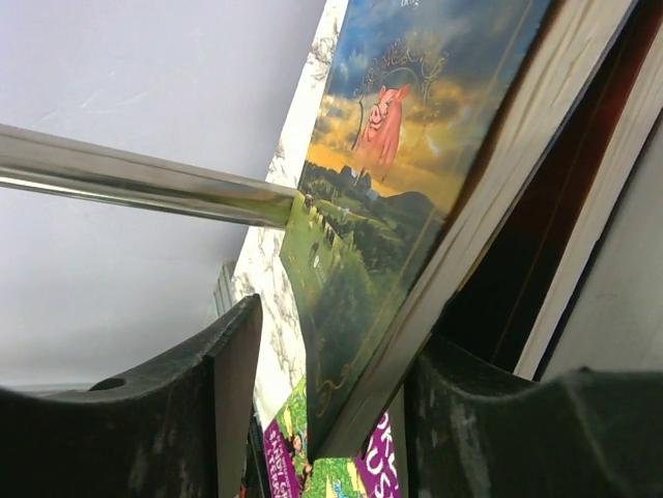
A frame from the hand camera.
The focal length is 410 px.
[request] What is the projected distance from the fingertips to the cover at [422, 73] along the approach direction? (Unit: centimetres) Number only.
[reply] 2.5
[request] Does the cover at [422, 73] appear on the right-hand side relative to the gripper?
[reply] Yes
